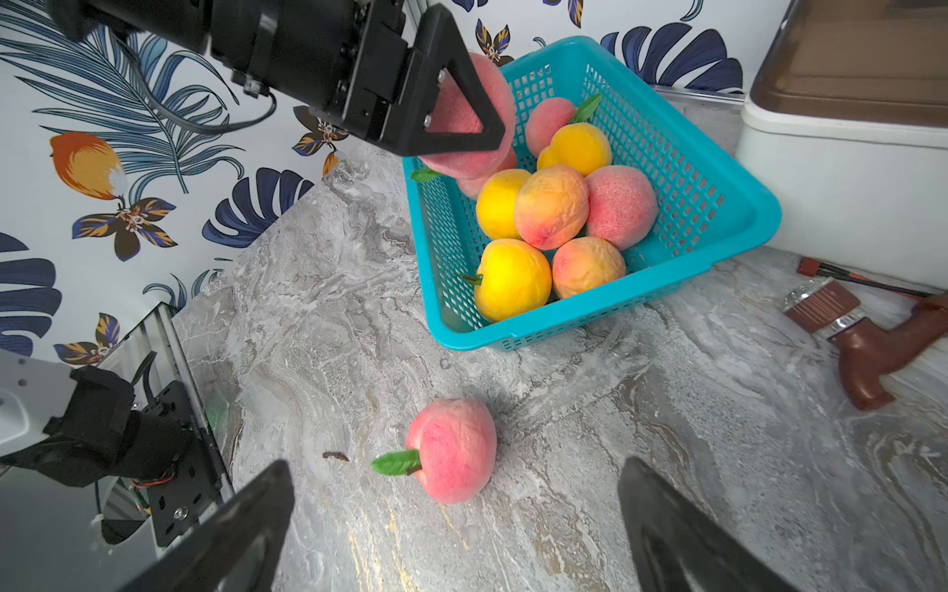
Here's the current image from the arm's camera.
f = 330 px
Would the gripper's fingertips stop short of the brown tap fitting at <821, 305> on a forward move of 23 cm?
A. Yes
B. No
B. No
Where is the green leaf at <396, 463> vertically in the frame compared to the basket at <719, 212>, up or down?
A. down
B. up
A. down
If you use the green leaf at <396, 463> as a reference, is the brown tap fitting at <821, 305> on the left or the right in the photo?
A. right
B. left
A. right
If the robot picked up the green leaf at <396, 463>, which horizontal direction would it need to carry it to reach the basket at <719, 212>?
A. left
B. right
B. right
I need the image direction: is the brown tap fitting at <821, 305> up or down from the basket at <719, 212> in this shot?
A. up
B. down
B. down
